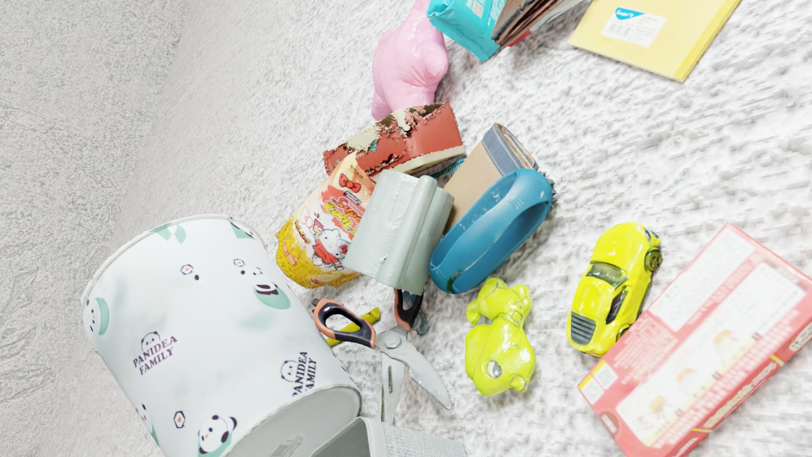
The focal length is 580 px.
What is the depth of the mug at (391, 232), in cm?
55.4
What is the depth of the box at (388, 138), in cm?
67.3
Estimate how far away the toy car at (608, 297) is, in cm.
42.9
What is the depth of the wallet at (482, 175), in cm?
58.2
